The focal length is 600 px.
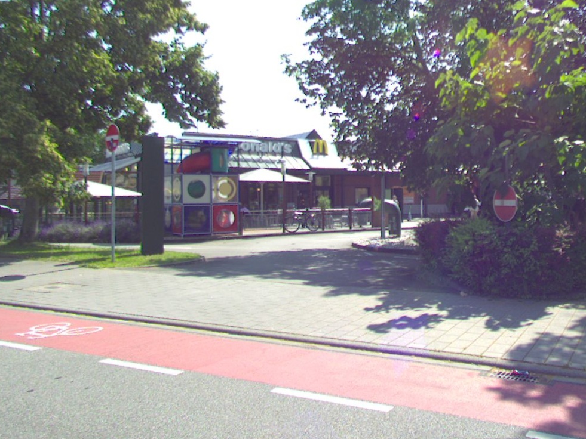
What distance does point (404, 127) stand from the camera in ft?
54.7

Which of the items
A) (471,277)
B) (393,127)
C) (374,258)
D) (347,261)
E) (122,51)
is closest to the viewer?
(471,277)

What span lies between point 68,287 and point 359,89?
10.3m

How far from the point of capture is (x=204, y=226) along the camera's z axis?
25.4 metres

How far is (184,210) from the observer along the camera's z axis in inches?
977

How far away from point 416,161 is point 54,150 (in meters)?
9.32

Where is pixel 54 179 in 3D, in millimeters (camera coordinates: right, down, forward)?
(-5286, -920, 14422)

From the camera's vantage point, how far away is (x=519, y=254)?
7.90 metres

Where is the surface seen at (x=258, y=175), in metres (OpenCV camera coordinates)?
(-1.78, -2.32, 32.60)

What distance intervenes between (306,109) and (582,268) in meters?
11.1

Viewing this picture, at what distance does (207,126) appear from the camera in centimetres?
1773

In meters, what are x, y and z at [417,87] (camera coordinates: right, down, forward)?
(3.90, -4.01, 18.13)

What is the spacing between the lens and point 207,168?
25.6 metres

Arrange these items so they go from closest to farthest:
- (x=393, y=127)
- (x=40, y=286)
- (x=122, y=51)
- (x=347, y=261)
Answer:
(x=40, y=286)
(x=347, y=261)
(x=393, y=127)
(x=122, y=51)

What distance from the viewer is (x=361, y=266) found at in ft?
45.2

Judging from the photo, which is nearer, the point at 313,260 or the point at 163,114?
the point at 313,260

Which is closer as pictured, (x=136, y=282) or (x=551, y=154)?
(x=551, y=154)

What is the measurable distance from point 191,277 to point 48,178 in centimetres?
440

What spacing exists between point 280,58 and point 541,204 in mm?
10183

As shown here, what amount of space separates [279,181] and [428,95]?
15148 mm

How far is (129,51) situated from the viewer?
53.3 feet

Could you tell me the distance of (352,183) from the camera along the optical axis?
135ft
